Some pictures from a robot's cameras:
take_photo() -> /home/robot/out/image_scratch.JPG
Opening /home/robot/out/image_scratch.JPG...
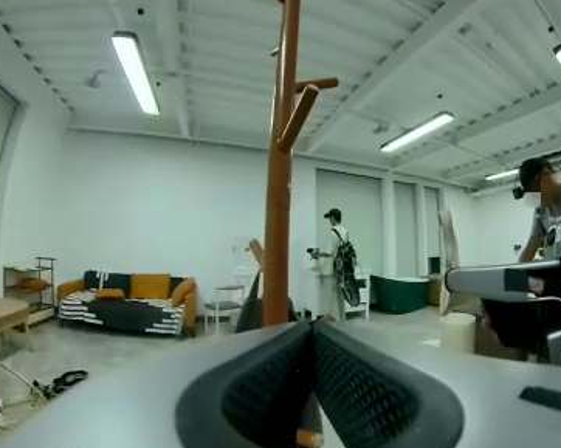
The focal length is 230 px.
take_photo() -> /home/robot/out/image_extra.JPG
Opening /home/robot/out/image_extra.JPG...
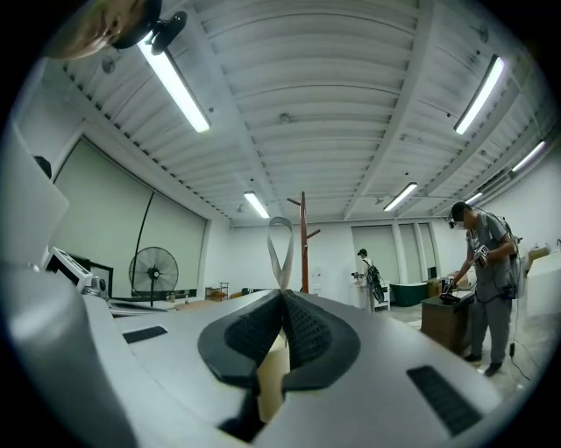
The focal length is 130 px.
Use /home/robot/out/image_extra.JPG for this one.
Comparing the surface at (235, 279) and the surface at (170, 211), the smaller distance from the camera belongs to the surface at (170, 211).
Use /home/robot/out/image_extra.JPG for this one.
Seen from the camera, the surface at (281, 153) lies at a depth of 2.33m.
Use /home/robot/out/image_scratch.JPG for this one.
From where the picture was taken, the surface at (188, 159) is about 4.34m away.
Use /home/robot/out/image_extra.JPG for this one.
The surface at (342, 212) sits 4.77m from the camera.
